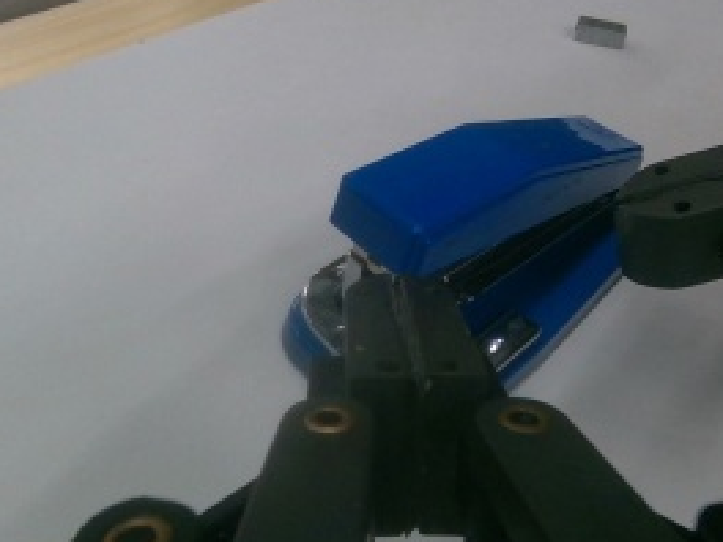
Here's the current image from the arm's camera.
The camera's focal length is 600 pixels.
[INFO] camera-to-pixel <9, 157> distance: 20.9 centimetres
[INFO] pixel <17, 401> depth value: 14.6 centimetres
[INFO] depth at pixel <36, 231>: 18.6 centimetres
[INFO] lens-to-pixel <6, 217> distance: 18.8 centimetres
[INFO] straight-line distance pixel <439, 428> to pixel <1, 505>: 11.0 centimetres
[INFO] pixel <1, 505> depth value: 12.8 centimetres
